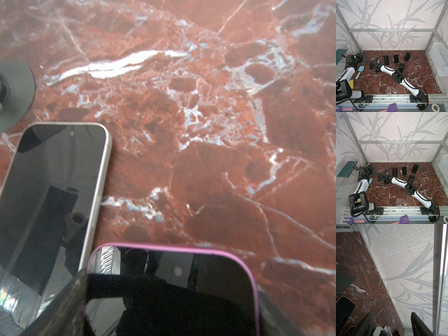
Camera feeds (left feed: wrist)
how much further does the gripper need to advance to be level with the beige-edged phone @ (x=53, y=197)
[1] 4.0 centimetres
[2] 8.0 centimetres
Answer: 1
How far across, left or right, is the beige-edged phone @ (x=53, y=197) from the jaws?
[1] left 6.6 centimetres
[2] right 6.6 centimetres
Answer: 1
